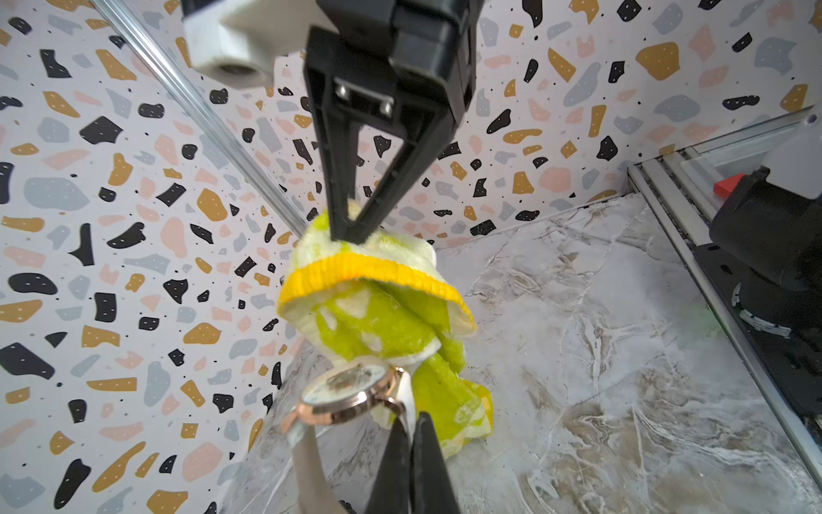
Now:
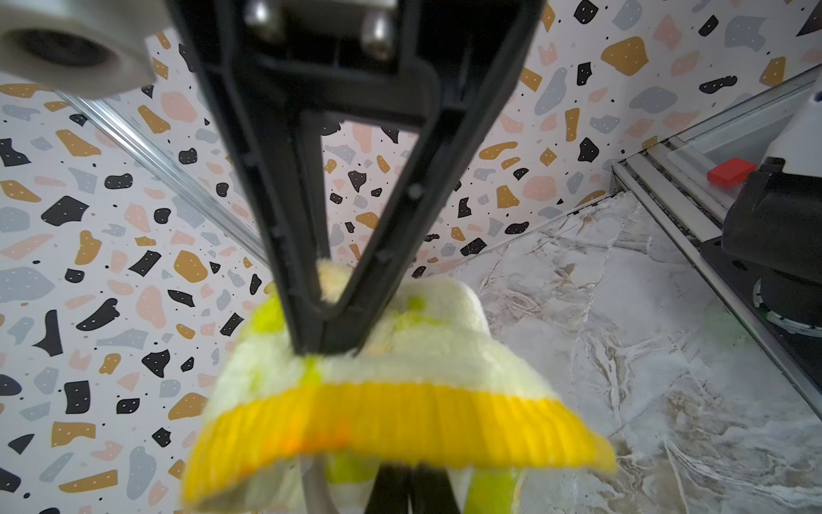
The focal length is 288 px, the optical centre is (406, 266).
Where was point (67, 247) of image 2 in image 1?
[101, 166]
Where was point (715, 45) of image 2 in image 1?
[744, 63]
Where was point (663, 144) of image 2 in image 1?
[679, 153]
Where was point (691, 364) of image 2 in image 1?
[667, 348]
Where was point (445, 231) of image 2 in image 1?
[459, 208]
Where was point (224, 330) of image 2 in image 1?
[238, 271]
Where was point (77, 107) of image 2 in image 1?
[116, 28]
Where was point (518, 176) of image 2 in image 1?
[537, 164]
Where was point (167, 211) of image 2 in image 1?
[194, 148]
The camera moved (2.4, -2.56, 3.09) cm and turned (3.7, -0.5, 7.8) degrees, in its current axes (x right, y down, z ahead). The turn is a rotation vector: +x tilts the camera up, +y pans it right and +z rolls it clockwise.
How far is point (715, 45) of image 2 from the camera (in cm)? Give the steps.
Match in image 1: (744, 63)
Lens distortion: small, but non-square pixels can throw off triangulation
Depth ≈ 40.1 cm
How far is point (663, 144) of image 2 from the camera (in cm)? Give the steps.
Match in image 1: (679, 153)
Lens distortion: small
Corrected for the turn = (679, 153) rotated by (-3.7, 0.5, -7.8) degrees = (660, 138)
Parallax in y = 138 - 144 = -6 px, too small to triangulate
Depth ≈ 48.3 cm
